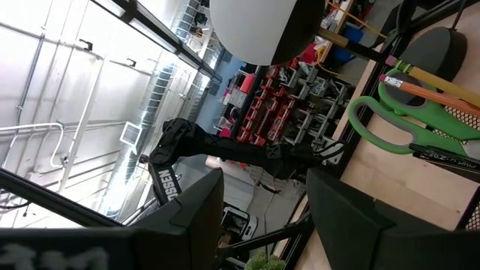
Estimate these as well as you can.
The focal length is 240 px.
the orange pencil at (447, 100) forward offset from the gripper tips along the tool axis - 8.7 centimeters
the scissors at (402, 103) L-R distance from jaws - 13.5 centimeters right
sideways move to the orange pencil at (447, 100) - 14.8 centimeters right
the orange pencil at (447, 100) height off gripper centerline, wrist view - 1.7 centimeters up
